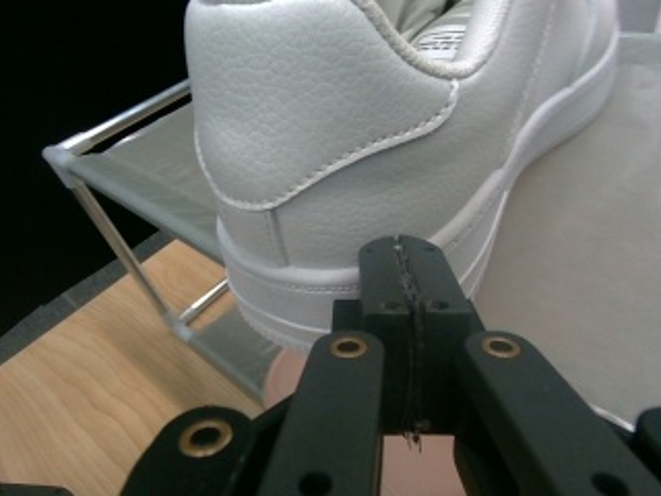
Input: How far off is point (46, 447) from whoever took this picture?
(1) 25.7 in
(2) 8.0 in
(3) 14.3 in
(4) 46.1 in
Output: 3
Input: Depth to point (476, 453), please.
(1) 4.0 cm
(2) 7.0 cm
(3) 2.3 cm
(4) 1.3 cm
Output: 2
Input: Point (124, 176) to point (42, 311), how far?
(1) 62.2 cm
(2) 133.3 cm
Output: 2
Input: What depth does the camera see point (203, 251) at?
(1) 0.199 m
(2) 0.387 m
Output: 1
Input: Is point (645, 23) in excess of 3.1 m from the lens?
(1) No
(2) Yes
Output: 1
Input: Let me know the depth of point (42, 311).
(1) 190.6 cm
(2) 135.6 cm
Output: 2
